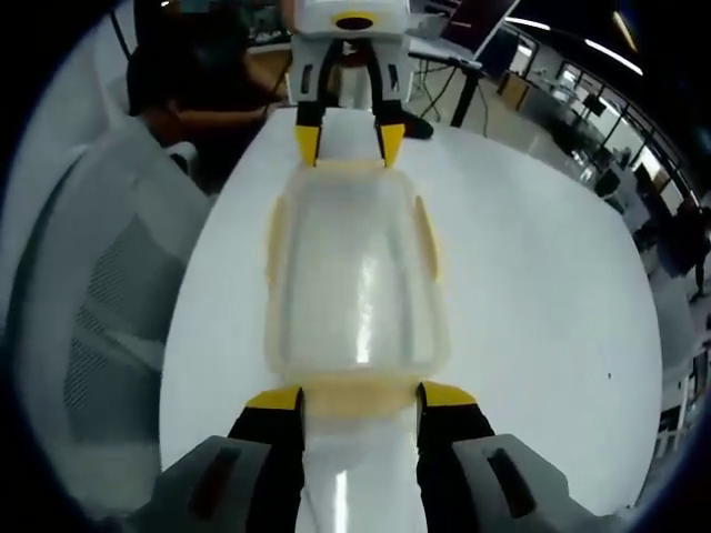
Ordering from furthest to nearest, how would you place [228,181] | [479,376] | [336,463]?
[228,181] → [479,376] → [336,463]

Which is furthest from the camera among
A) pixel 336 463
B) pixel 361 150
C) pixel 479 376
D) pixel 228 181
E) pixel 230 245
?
pixel 361 150

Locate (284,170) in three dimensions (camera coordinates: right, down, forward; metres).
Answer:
(-0.097, -0.133, 0.275)

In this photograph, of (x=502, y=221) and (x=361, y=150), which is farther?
(x=361, y=150)

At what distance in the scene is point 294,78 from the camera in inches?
5.40

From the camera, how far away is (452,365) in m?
0.185

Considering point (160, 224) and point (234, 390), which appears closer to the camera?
point (234, 390)

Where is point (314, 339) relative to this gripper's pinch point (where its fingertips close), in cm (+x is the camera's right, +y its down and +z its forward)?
(-4.3, -0.7, 3.5)

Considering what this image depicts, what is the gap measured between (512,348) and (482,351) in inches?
1.62

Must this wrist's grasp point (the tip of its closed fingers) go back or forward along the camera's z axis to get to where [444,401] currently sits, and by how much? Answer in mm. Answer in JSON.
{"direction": "back", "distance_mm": 44}

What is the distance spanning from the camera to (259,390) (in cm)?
16.1

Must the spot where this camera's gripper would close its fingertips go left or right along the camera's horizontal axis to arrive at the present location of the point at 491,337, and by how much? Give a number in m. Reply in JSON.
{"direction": "right", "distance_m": 0.120}

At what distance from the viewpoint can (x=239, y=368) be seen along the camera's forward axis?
0.167 meters

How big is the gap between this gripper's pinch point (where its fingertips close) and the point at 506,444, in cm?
8.8

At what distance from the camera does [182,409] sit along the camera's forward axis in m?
0.139

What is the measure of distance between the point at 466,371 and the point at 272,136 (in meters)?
0.411

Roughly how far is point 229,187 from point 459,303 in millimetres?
303

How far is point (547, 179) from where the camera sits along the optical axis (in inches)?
14.87

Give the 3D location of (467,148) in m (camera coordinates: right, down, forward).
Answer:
(0.200, -0.231, 0.359)

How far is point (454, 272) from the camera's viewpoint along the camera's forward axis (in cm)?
22.9

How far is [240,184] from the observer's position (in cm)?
25.9

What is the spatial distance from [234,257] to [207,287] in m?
0.042

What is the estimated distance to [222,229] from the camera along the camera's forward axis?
0.740 feet

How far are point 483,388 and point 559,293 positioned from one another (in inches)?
7.35

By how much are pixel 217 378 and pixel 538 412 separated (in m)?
0.320

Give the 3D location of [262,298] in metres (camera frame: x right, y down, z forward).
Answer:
(-0.086, 0.023, 0.197)

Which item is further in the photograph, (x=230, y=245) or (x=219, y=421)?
(x=230, y=245)
